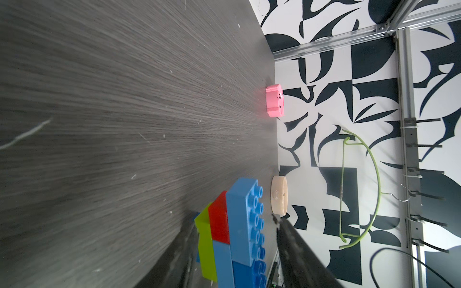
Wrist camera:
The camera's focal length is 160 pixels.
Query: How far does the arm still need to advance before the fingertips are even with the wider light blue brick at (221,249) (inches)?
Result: ~0.9 in
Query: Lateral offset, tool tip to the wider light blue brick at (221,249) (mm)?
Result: left: 12 mm
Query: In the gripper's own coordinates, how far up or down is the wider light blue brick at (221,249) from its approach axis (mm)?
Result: down: 59 mm
